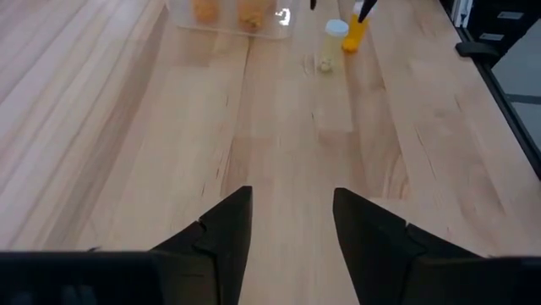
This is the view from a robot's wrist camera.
to point at the white-capped bottle @ column 336, row 30 how must the gripper move in left right and up down
0.06 metres to the right and 0.08 metres up

What is the depth gap between the gripper fingertips and the white-capped bottle @ column 336, row 30, along the approach direction only?
Approx. 0.25 metres

